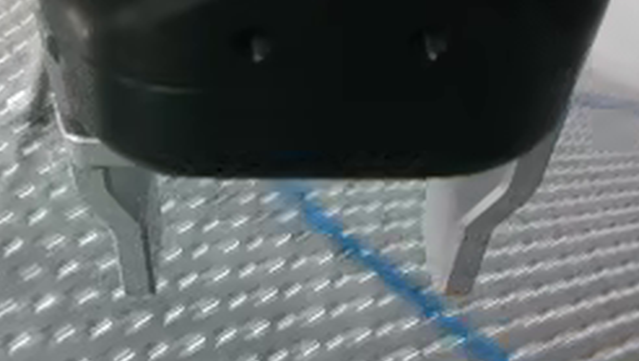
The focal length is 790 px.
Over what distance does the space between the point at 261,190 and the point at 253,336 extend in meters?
0.10

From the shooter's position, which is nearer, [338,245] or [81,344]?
[81,344]

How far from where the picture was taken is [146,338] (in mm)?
253

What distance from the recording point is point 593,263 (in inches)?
17.42

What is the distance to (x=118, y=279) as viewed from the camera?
271 millimetres

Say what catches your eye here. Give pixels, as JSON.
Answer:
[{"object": "blue cable", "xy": [481, 351]}]

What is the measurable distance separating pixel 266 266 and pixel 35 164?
0.330ft

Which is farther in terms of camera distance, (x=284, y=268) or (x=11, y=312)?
(x=284, y=268)

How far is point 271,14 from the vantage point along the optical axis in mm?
78

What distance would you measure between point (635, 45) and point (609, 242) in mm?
824

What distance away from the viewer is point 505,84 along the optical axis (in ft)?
0.29

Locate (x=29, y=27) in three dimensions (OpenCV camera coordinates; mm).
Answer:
(-149, -79, 401)

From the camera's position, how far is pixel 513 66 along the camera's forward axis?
0.09 meters

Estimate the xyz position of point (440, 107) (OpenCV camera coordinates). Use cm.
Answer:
(1.3, -0.8, 8.8)

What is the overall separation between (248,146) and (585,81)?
710 mm

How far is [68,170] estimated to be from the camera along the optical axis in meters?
0.31

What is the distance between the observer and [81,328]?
24.4 cm

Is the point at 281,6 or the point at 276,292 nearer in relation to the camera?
the point at 281,6
